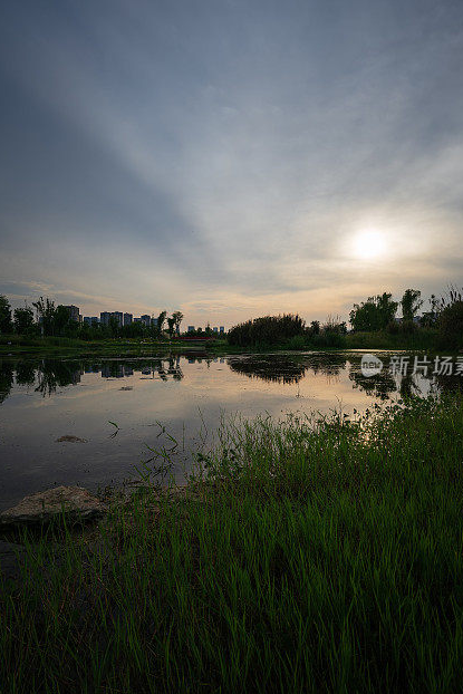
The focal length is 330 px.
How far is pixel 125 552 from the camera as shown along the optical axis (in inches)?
95.7

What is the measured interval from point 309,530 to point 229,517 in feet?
2.12

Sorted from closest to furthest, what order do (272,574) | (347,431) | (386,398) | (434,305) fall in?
(272,574) → (347,431) → (386,398) → (434,305)

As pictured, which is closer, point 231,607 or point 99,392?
point 231,607

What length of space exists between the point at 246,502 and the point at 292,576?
866 millimetres

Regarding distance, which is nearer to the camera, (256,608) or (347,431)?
(256,608)

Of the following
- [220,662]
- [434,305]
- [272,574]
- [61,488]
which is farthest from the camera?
[434,305]

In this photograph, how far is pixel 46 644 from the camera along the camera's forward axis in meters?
1.62

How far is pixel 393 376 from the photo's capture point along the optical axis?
12750 mm

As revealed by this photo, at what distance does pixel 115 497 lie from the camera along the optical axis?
339 centimetres

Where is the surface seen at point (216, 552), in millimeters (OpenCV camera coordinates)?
(-104, 1503, 2349)

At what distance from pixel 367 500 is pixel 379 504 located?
0.17m

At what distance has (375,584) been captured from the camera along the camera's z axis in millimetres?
1727

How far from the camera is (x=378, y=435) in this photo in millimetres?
4693

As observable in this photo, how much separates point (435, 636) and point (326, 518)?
41.0 inches

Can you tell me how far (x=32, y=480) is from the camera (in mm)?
3830

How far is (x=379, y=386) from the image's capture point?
10.5 m

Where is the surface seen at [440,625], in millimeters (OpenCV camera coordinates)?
(1002, 1340, 1507)

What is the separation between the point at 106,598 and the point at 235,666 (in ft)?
3.18

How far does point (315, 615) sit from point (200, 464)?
2701 millimetres

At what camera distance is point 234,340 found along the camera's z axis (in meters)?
39.7

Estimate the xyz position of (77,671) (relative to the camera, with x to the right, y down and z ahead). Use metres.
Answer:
(-0.71, 1.50, 1.48)
